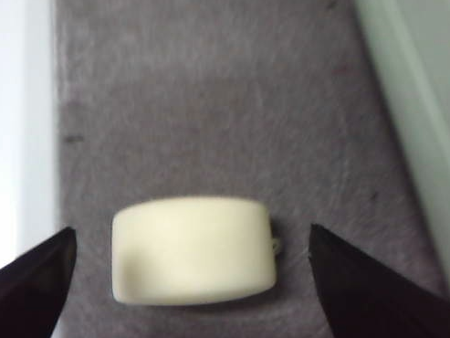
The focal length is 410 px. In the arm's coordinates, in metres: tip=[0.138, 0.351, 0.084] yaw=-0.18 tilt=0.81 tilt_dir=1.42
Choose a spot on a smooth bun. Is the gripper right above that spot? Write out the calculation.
Smooth bun: at (193, 250)
Going straight down, the gripper lands at: (196, 252)
Error right in the image ≈ -0.001 m
Error up in the image ≈ 0.001 m
Image right, in the arm's axes = (cos(yaw), sin(yaw)) = (cos(-0.18), sin(-0.18)) = (0.984, -0.179)
Image up, in the arm's axes = (-sin(yaw), cos(yaw)) = (0.179, 0.984)
Move = error right * image right + error up * image up = -0.001 * (0.984, -0.179) + 0.001 * (0.179, 0.984) = (-0.001, 0.001) m
New position = tip + move = (0.138, 0.351) + (-0.001, 0.001) = (0.137, 0.352) m
Distance to move = sqrt((-0.001)^2 + 0.001^2) = 0.001 m
Lined up (within 0.02 m)? 0.001 < 0.02, so yes
